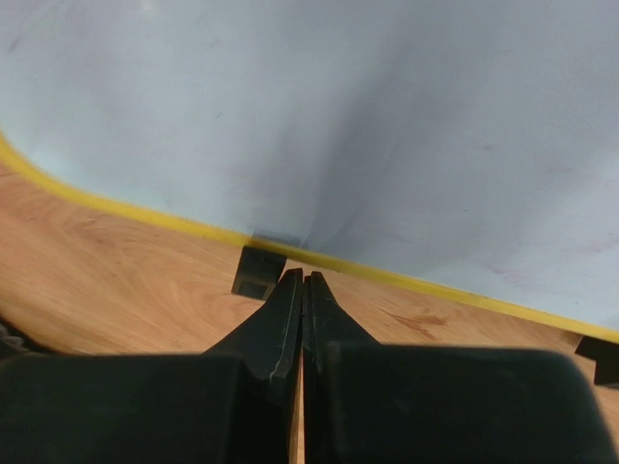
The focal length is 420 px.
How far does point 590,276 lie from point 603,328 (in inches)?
1.18

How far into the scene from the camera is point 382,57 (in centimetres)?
13.7

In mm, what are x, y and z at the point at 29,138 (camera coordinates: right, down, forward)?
(-96, -32, 140)

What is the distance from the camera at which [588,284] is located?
17.6 cm

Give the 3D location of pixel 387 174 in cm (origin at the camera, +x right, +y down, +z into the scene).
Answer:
(2.9, -2.1, 15.3)

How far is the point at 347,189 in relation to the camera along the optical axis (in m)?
0.155

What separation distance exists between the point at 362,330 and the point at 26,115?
0.430 feet

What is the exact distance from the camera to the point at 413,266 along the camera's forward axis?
16.9cm

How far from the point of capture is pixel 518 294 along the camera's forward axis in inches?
6.94

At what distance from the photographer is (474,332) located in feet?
0.600

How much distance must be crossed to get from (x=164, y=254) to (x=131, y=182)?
0.030m

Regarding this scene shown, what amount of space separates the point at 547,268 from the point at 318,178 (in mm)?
102

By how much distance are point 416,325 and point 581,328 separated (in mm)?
75

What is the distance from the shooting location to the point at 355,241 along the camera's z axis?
0.164 meters

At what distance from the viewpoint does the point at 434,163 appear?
0.152m

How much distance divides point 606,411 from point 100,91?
265 millimetres

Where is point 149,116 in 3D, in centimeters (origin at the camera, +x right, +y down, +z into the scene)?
(-5.5, -3.9, 14.1)

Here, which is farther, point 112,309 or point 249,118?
point 112,309

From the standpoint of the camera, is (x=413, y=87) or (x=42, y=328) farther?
(x=42, y=328)

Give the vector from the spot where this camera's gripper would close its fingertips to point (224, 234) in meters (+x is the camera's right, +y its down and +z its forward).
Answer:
(-0.029, -0.016, 0.009)

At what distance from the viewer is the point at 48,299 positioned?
16.4 cm

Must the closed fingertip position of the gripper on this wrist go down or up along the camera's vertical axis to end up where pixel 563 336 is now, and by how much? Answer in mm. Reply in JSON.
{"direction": "down", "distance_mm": 30}

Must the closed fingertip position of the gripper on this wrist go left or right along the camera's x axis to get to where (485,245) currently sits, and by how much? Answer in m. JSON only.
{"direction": "right", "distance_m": 0.074}

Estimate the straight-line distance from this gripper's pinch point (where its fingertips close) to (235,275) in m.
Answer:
0.026
